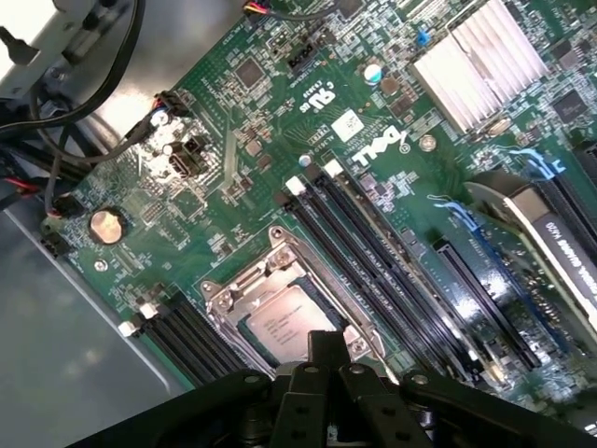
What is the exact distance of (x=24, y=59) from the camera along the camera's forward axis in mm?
121

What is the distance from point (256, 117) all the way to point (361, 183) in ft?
0.216

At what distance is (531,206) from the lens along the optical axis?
0.125 metres

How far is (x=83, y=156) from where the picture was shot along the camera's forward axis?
9.08 inches

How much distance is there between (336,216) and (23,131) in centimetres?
15.5

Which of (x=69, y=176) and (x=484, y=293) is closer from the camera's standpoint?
(x=484, y=293)

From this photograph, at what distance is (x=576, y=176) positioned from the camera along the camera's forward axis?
18.3 centimetres

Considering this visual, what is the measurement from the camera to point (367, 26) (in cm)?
17.8

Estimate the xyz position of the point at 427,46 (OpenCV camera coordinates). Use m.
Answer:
(0.063, -0.088, 0.176)

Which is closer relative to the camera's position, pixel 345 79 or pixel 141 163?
pixel 345 79

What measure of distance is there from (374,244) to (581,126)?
0.116 m

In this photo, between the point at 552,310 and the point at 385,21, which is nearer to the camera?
the point at 552,310

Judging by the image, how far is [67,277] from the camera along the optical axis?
0.227 m

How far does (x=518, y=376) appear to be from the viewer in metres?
0.215

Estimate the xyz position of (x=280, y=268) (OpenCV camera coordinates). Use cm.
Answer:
(-1.0, 2.3, 21.1)

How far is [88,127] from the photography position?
226 mm

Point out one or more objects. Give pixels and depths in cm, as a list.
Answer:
- socket (244, 281): 21.4 cm
- finned heatsink (480, 56): 16.6 cm
- green motherboard (234, 140): 20.0 cm
- cpu (282, 323): 21.6 cm

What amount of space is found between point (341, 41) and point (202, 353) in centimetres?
20.0
